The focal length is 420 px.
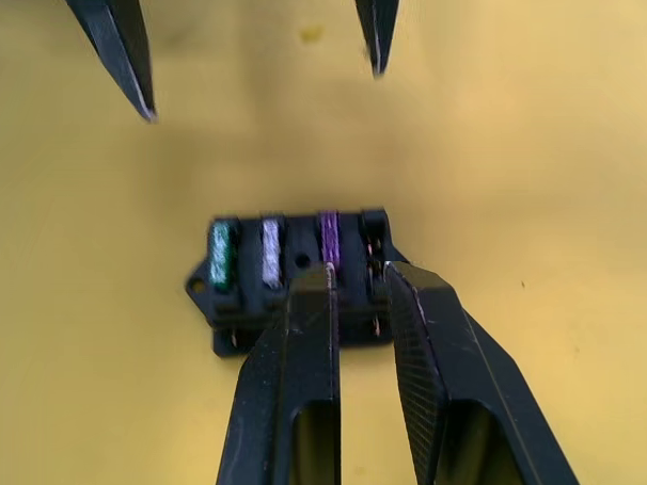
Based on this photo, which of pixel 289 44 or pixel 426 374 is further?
pixel 289 44

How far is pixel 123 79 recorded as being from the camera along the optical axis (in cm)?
11.3

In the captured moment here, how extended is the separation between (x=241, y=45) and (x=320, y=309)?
159 millimetres

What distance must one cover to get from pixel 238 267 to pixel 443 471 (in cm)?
9.4

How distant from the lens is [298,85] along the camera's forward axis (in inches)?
7.22

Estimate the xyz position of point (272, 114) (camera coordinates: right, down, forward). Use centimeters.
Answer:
(-2.1, -5.4, 17.7)

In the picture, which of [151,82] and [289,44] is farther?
[289,44]

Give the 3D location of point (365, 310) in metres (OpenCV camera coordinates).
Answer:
(0.013, 0.022, 0.134)

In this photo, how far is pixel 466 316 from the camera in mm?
69

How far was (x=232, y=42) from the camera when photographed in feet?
0.621

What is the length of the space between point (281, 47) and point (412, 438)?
6.86 inches

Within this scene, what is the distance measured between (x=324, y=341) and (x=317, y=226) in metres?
0.082

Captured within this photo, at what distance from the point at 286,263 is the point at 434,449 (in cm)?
8.6

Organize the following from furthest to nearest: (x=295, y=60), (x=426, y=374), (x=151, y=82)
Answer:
(x=295, y=60) → (x=151, y=82) → (x=426, y=374)

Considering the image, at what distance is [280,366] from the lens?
6.5cm

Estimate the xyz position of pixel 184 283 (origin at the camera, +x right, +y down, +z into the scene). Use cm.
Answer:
(-4.9, 1.4, 14.7)

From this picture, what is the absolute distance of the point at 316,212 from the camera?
0.524 ft

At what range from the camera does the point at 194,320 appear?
143 millimetres

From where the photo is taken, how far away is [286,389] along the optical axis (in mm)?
60

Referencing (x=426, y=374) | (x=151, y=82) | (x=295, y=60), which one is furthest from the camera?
(x=295, y=60)

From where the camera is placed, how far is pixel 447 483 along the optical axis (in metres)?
0.064

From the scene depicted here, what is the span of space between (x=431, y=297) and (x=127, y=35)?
0.106 metres
